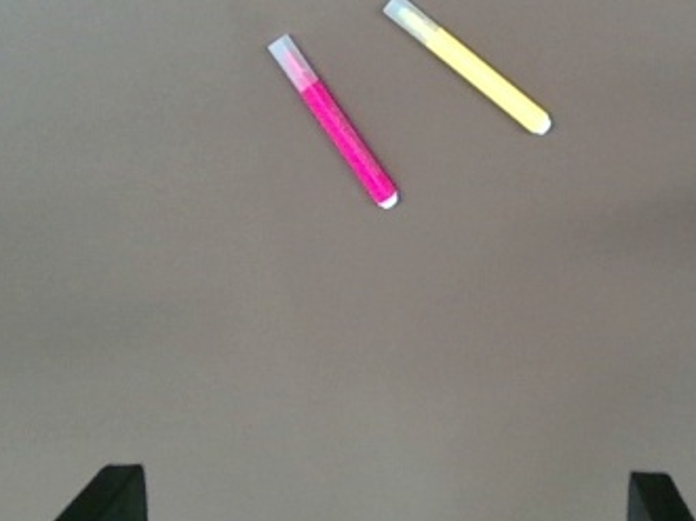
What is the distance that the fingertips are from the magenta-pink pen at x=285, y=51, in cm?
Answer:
40.0 cm
